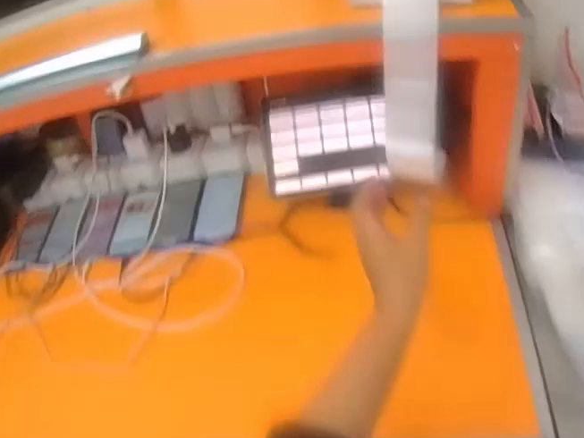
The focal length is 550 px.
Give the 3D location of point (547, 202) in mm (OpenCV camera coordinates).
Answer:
(378, -31, 761)

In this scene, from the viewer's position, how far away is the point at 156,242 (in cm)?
87.4

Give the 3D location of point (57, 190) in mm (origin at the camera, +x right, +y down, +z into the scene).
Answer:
(-476, -69, 1032)

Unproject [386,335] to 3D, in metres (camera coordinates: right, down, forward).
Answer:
(0.077, 0.095, 0.439)

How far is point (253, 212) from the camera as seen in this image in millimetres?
889

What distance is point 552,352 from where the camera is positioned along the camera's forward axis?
1.967 ft

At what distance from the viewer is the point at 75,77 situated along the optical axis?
0.709 m

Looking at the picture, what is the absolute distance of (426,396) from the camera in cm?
60.5

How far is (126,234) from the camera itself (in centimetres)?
90.5

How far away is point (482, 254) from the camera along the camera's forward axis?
2.397 ft

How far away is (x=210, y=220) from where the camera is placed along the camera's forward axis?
0.895 metres

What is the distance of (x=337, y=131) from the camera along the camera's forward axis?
82.7 cm
